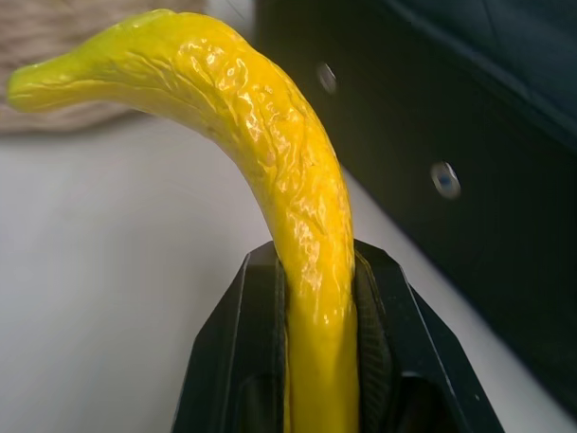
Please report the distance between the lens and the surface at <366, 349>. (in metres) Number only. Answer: 0.065
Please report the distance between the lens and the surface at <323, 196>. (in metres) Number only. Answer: 0.076
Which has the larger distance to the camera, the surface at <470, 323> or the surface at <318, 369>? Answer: surface at <470, 323>
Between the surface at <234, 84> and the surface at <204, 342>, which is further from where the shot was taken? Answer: surface at <234, 84>
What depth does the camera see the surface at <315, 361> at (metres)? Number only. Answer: 0.066
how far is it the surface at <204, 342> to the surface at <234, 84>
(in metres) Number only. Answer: 0.053
